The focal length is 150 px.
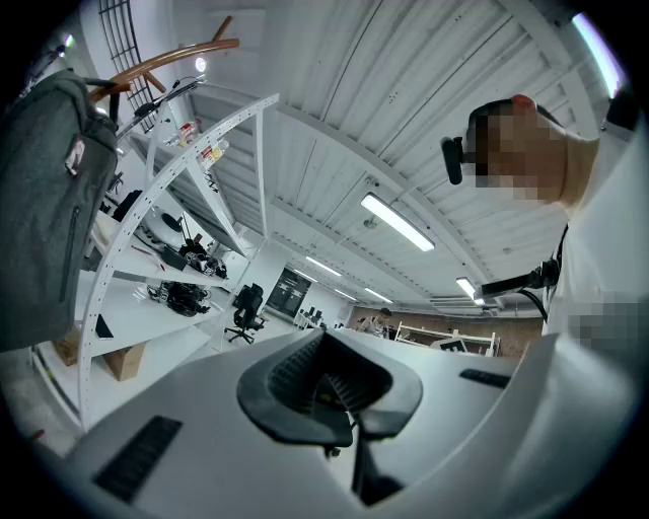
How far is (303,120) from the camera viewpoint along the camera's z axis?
1240 millimetres

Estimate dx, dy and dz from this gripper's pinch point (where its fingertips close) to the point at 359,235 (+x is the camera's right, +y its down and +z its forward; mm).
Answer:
(703, -486, 2945)

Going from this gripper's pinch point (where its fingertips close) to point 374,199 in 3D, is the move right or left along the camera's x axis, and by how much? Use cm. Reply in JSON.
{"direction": "right", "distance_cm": 54.9}

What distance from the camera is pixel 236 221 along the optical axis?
217.0cm

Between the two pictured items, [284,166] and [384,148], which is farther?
[284,166]

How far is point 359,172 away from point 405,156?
0.606m

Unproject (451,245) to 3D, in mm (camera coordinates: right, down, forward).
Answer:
(1849, -159, 1838)

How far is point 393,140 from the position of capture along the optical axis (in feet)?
3.966

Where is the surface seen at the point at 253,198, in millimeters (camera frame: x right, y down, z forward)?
(-679, -556, 1312)

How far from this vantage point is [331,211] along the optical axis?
8.997 feet

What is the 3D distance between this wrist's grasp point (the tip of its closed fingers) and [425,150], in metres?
1.776

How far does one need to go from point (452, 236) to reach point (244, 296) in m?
3.430

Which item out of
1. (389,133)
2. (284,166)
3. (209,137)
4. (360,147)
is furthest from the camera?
(284,166)

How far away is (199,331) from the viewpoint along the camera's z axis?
5.354ft

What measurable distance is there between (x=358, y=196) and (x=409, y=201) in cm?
78.2

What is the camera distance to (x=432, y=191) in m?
1.469

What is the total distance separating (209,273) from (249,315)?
1610mm

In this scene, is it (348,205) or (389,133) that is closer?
(389,133)

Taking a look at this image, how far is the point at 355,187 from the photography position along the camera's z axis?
1.994m

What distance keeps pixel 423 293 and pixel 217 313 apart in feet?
15.502

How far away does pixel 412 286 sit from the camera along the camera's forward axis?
3.773 meters

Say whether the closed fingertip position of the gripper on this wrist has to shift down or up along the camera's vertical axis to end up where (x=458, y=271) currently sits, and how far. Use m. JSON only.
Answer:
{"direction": "down", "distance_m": 0.230}

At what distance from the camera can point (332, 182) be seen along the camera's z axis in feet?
6.928

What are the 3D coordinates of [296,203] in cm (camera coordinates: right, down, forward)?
(-57.2, -109.0, 296.7)

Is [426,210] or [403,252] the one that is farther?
[403,252]

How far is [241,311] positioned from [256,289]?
19.12 inches

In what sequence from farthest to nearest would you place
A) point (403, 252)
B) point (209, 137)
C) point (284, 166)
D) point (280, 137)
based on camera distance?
1. point (403, 252)
2. point (284, 166)
3. point (280, 137)
4. point (209, 137)
